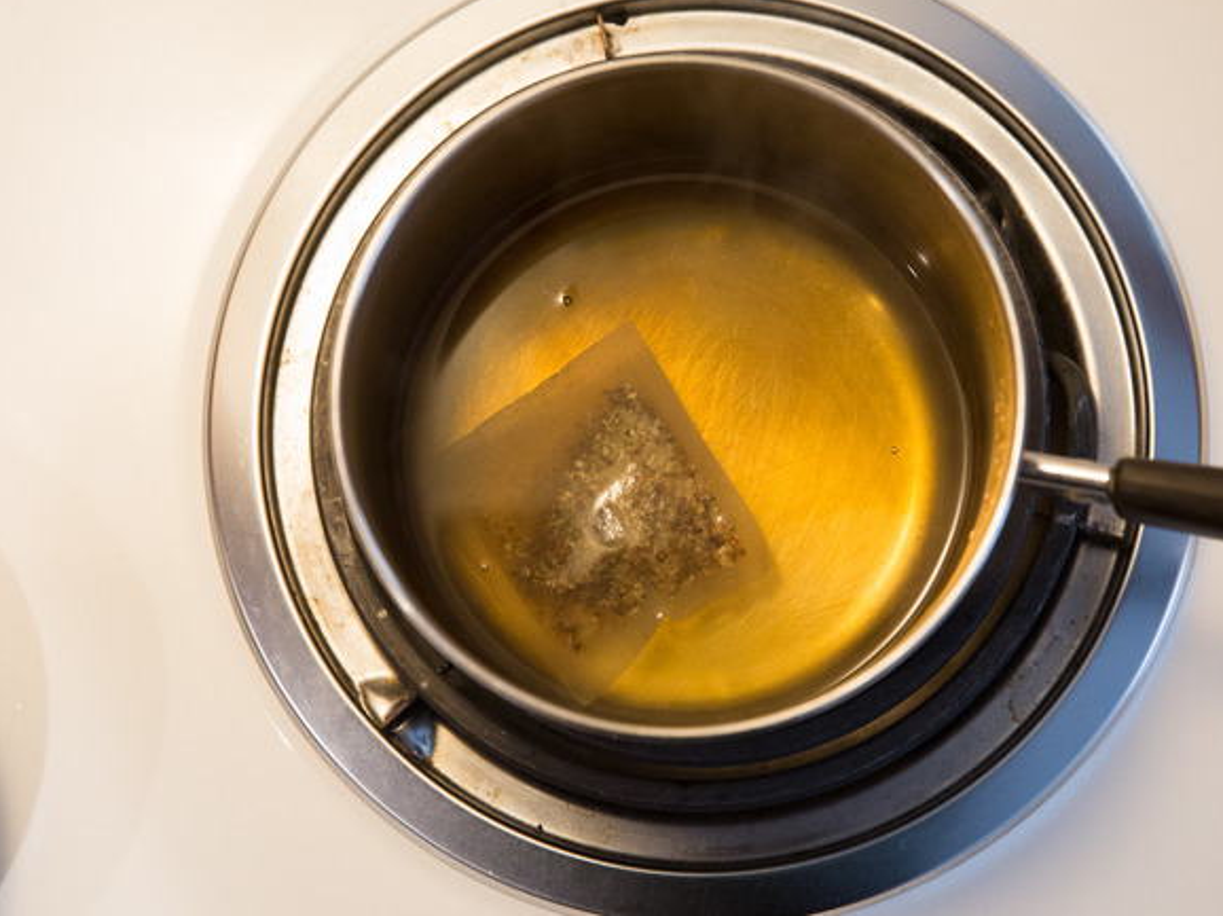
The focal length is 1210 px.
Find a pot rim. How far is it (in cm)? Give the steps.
Position in the image: (993, 472)
Endpoints: (345, 510), (1025, 326)
Apparent size = sqrt((1025 - 345)**2 + (510 - 326)**2) = 704 px
Actual size ~ 13.6 cm
Depth = focal length * actual size / apparent size = 1210 * 13.6 / 704 = 23.4 cm
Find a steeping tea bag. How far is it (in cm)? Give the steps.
Position in the image: (593, 519)
Endpoints: (551, 675), (635, 328)
Apparent size = sqrt((635 - 551)**2 + (675 - 328)**2) = 357 px
Actual size ~ 8.6 cm
Depth = focal length * actual size / apparent size = 1210 * 8.6 / 357 = 29.1 cm
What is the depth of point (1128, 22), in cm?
26.7
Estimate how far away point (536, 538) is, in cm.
29.1
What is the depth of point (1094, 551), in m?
0.257
